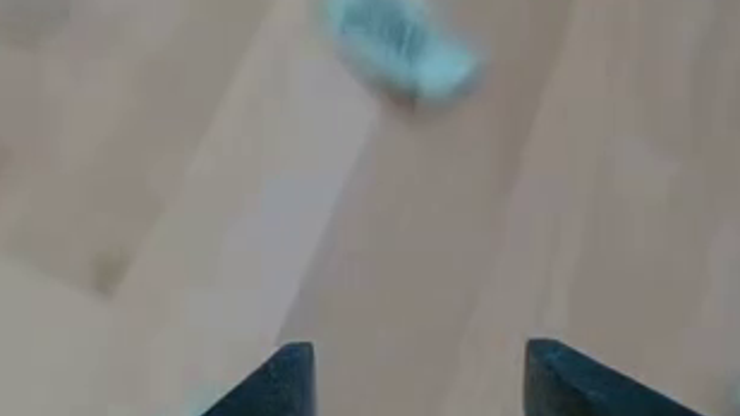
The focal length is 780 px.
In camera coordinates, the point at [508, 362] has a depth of 8.2 in.
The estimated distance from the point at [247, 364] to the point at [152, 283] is 1.4 in.
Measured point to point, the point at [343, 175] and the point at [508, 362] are 2.8 in apart.
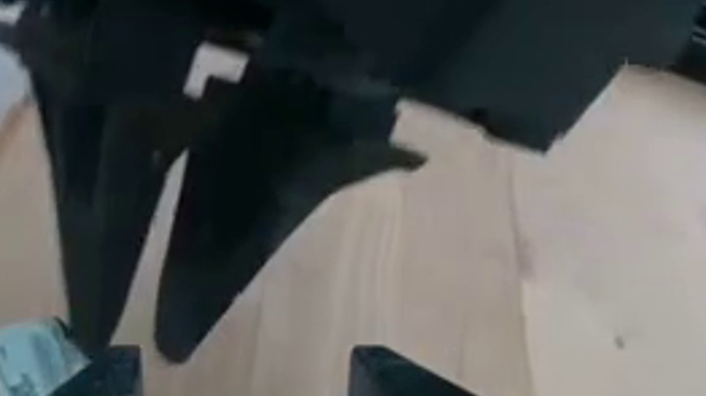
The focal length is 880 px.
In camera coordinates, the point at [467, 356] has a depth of 11.6 in.
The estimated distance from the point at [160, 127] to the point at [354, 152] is 1.8 in.
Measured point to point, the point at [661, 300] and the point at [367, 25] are 10.0 in apart.
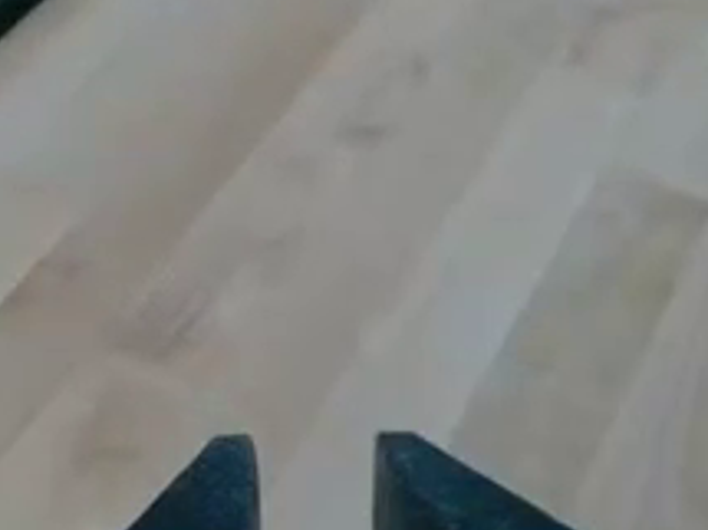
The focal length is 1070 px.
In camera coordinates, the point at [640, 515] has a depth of 15.1 in.
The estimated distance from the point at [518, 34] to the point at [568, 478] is 9.5 in.
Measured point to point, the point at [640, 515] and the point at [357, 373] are 4.4 in apart.
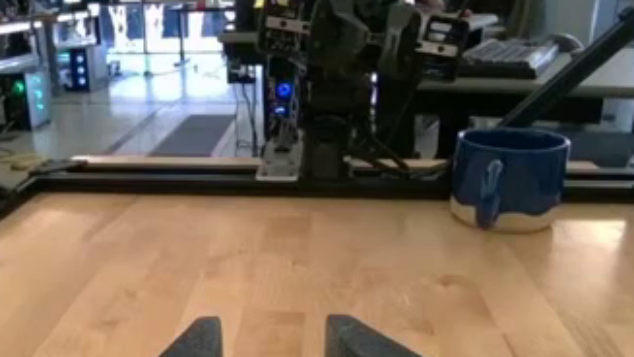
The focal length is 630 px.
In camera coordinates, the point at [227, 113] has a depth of 159.5 in.
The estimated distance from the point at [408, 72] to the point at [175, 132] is 123.9 in.
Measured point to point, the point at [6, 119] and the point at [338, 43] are 151.0 in apart.
